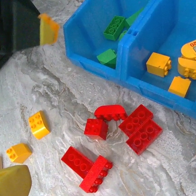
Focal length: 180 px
Query: am i left of the held orange brick located at (55, 29)
Result: No
Query: Project the fingertip-to-held orange brick located at (55, 29) vector onto the approach axis: how long is it, in inches?
Result: 9.3 in
